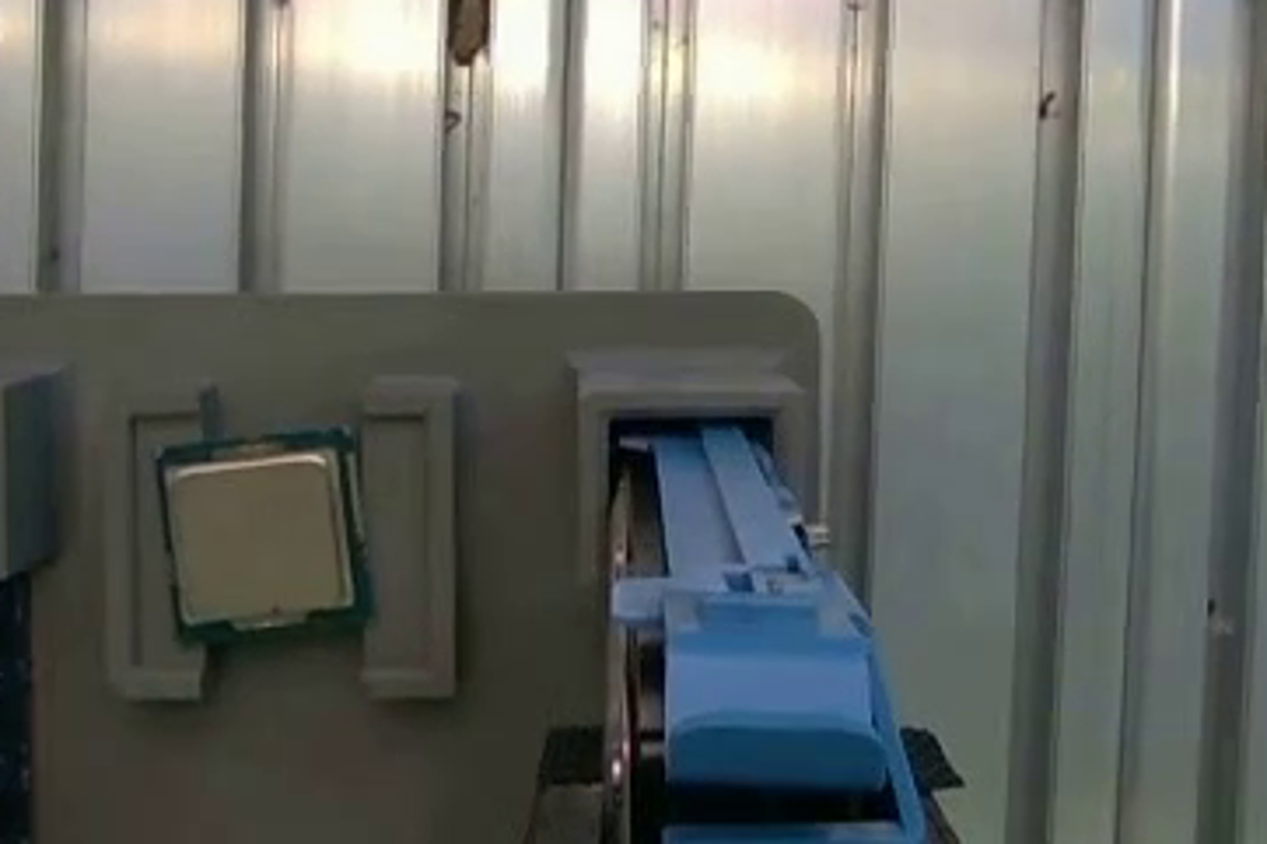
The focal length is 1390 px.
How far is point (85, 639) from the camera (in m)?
0.27
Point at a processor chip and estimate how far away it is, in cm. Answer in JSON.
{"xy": [264, 534], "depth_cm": 25.8}
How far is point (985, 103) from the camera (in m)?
0.28
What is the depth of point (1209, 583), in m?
0.29
